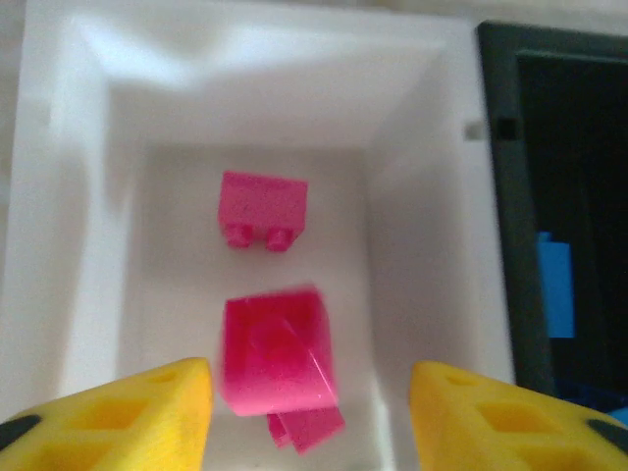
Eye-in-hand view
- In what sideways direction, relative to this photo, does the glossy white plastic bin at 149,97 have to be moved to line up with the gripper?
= right
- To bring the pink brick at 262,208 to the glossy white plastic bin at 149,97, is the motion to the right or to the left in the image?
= left
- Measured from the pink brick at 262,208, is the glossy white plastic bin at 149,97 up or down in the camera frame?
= up
